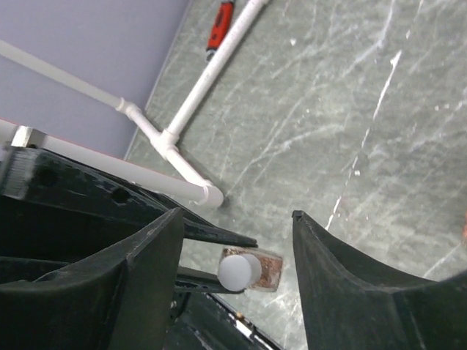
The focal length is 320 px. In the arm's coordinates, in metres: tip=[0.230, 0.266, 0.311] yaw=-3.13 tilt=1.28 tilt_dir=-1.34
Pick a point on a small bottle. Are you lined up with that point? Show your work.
Small bottle: pixel (251, 265)
Where the gripper would land if lowered straight down: (390, 256)
Error right in the image ≈ -0.004 m
Error up in the image ≈ -0.022 m
Image right, in the arm's axes = (cos(yaw), sin(yaw)) = (cos(-3.13), sin(-3.13)) = (-1.000, -0.012)
Image up, in the arm's axes = (-sin(yaw), cos(yaw)) = (0.012, -1.000)
Move = error right · image right + error up · image up = -0.004 · (-1.000, -0.012) + (-0.022) · (0.012, -1.000) = (0.004, 0.022) m
New position = tip + move = (0.230, 0.266) + (0.004, 0.022) = (0.234, 0.288) m
Distance to move = √(0.004² + 0.022²) = 0.022 m
Lined up (within 0.02 m)? 0.022 ≥ 0.02, so no
